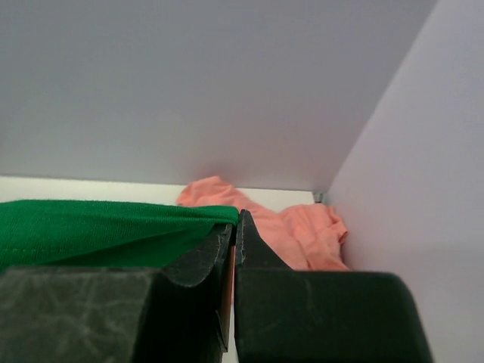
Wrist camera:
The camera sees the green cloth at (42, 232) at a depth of 12.5 centimeters.
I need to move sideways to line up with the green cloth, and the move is 8.1 centimeters left.
